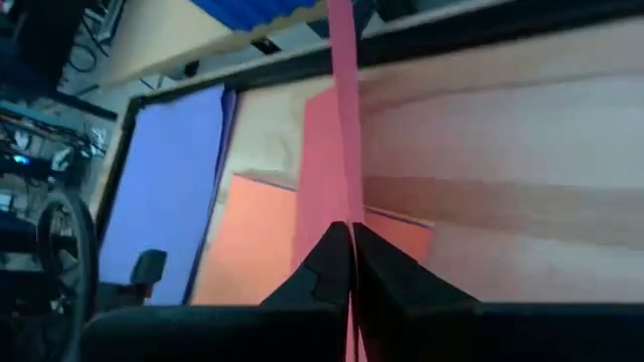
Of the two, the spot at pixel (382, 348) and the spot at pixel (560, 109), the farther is the spot at pixel (560, 109).
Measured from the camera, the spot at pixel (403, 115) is 25.9 cm away.
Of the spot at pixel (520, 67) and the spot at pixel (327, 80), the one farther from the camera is the spot at pixel (327, 80).
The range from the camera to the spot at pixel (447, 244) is 21.3 cm.
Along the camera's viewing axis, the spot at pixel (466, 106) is 23.0 cm out.
